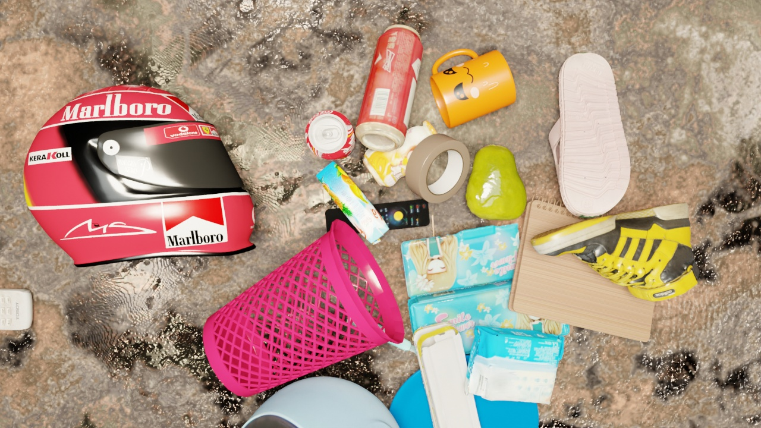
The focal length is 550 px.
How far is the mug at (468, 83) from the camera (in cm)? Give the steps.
Edge pixels: (433, 97), (509, 66)
Physical size across the view ≈ 11.5 cm
Apparent size = √((509 - 433)² + (97 - 66)²) = 82 px
Distance from the camera = focal length · physical size / apparent size = 550 · 11.5 / 82 = 77.1 cm
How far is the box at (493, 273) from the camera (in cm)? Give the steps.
Edge pixels: (401, 244), (565, 327)
Physical size across the view ≈ 26.5 cm
Apparent size = √((565 - 401)² + (327 - 244)²) = 184 px
Distance from the camera = focal length · physical size / apparent size = 550 · 26.5 / 184 = 79.2 cm
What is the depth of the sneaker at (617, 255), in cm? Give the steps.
Edge pixels: (533, 247), (689, 220)
Physical size across the view ≈ 21.0 cm
Apparent size = √((689 - 533)² + (247 - 220)²) = 158 px
Distance from the camera = focal length · physical size / apparent size = 550 · 21.0 / 158 = 73.1 cm
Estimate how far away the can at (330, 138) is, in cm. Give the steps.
Edge pixels: (305, 134), (354, 134)
Physical size across the view ≈ 6.8 cm
Apparent size = 354 - 305 = 49 px
Distance from the camera = focal length · physical size / apparent size = 550 · 6.8 / 49 = 76.3 cm
